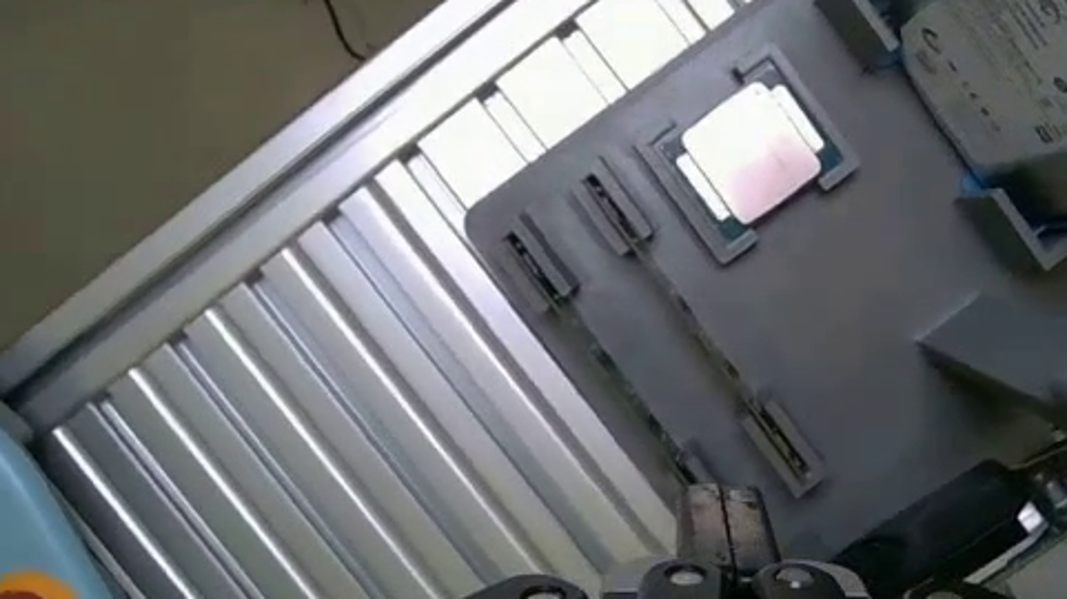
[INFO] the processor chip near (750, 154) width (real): 5.0 centimeters.
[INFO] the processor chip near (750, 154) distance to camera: 32.4 centimeters.
